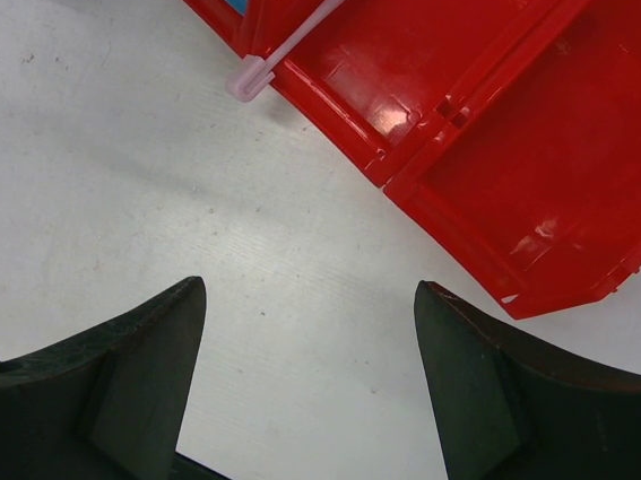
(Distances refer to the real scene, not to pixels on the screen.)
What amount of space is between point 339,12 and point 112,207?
0.232 m

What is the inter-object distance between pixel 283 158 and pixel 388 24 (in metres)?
0.117

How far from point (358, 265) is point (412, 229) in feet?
0.153

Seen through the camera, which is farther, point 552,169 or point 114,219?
point 114,219

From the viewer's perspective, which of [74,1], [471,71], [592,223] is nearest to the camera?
[471,71]

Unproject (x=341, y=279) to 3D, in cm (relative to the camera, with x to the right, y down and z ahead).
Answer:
(1.6, 2.9, 33.2)

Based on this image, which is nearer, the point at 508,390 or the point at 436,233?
the point at 508,390

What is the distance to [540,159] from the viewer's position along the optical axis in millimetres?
293

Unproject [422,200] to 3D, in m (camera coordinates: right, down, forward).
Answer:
(0.062, -0.024, 0.273)

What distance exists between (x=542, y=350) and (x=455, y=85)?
0.575 ft

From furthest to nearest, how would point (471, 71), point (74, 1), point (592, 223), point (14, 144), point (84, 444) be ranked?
point (14, 144) → point (74, 1) → point (592, 223) → point (471, 71) → point (84, 444)

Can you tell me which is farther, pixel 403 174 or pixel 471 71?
pixel 403 174

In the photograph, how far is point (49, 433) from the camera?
0.062 m

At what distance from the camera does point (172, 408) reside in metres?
0.115

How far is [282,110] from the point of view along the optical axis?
0.324 m

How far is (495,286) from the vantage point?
280 millimetres

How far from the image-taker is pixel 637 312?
29.6 centimetres

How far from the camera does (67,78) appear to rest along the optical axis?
0.352 metres

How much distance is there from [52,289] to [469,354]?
390 mm

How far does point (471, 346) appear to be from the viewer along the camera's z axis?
0.096 metres

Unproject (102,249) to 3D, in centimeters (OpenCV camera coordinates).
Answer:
(-18.2, 0.8, 36.7)

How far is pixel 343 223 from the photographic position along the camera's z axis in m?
0.326

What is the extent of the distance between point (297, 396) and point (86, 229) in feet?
0.729
